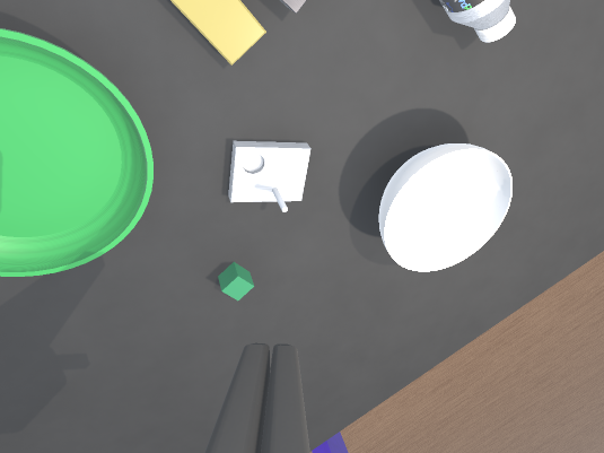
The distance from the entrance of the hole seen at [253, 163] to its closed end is 0.005 m.
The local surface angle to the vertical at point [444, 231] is 37°.
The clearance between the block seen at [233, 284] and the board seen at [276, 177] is 0.074 m.
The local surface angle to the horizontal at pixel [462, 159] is 46°.
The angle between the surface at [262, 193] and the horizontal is 0°.
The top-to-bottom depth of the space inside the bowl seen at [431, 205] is 0.056 m.
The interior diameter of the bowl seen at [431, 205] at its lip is 0.130 m.
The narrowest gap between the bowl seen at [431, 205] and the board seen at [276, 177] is 0.072 m.
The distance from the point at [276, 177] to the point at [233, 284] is 0.112 m.
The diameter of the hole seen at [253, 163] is 0.019 m.
